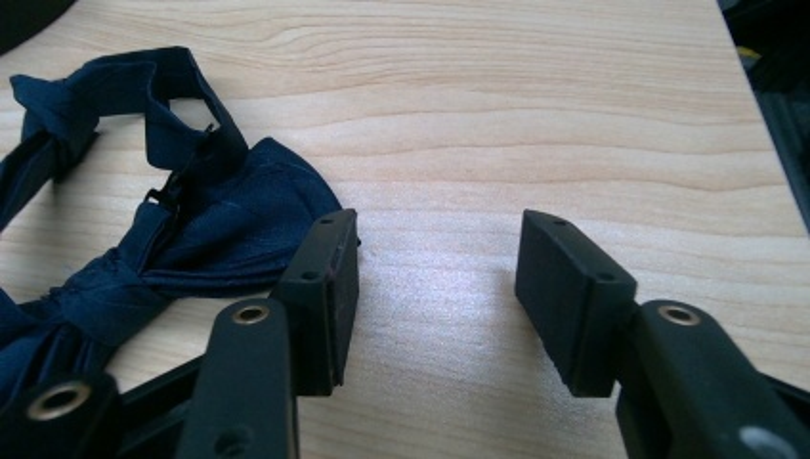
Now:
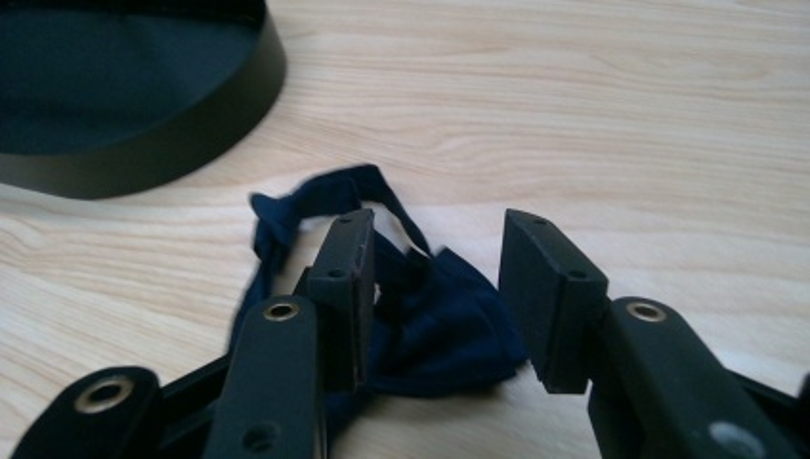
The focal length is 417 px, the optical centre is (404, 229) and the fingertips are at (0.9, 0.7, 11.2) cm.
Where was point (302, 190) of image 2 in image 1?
[83, 71]
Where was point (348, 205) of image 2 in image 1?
[154, 99]
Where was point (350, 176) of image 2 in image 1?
[151, 60]
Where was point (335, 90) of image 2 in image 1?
out of view
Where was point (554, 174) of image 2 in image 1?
[398, 62]
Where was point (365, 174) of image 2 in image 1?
[172, 59]
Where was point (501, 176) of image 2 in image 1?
[340, 66]
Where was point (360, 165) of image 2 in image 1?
[165, 47]
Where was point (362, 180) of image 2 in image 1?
[168, 67]
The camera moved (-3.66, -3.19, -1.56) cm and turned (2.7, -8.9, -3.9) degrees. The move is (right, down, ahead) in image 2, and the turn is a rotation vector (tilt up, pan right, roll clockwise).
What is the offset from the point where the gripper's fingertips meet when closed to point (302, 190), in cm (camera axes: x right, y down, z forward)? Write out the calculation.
Same point in image 1: (83, 71)
Lens distortion: small
Corrected for the turn = (83, 71) rotated by (-2.7, 8.9, 3.9) degrees = (189, 90)
Parallax in x = 189 − 302 = -113 px
Pixels from centre = 189 − 404 = -215 px
Depth = (focal length × move right − pixels from centre × move ahead) ÷ parallax = (417 × (-3.66) − (-215) × (-1.56)) ÷ (-113) = (-1526.22 − 335.4) ÷ (-113) = -1861.62 ÷ (-113) = 16.5 cm
Right of the camera = (x − centre x) × depth ÷ focal length = (302 − 404) × 16.5 ÷ 417 = -4.0 cm
Down from the camera = (y − centre y) × depth ÷ focal length = (190 − 229) × 16.5 ÷ 417 = -1.5 cm
Offset = (right, down, depth) − fingertips = (-4.0, -1.5, 16.5) − (0.9, 0.7, 11.2) = (-4.9, -2.2, 5.3) cm
Would the fingertips close on that exact spot? no
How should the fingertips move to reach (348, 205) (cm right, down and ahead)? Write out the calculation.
Same point in image 1: (154, 99)
Lens distortion: small
Corrected for the turn = (154, 99) rotated by (-2.7, 8.9, 3.9) degrees = (245, 116)
Parallax in x = 245 − 348 = -103 px
Pixels from centre = 245 − 404 = -159 px
Depth = (focal length × move right − pixels from centre × move ahead) ÷ parallax = (417 × (-3.66) − (-159) × (-1.56)) ÷ (-103) = (-1526.22 − 248.04) ÷ (-103) = -1774.26 ÷ (-103) = 17.2 cm
Right of the camera = (x − centre x) × depth ÷ focal length = (348 − 404) × 17.2 ÷ 417 = -2.3 cm
Down from the camera = (y − centre y) × depth ÷ focal length = (205 − 229) × 17.2 ÷ 417 = -1.0 cm
Offset = (right, down, depth) − fingertips = (-2.3, -1.0, 17.2) − (0.9, 0.7, 11.2) = (-3.2, -1.7, 6.0) cm
Would the fingertips close on that exact spot? no
